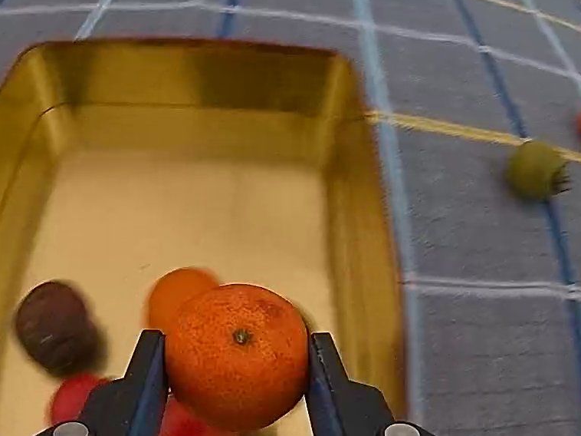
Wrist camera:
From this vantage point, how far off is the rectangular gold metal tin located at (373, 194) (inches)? ~7.2 in.
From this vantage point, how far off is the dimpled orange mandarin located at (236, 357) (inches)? ~4.1 in.
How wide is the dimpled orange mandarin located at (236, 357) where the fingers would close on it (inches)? ~1.3 in.
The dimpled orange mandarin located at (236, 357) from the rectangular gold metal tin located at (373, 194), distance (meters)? ~0.106 m.
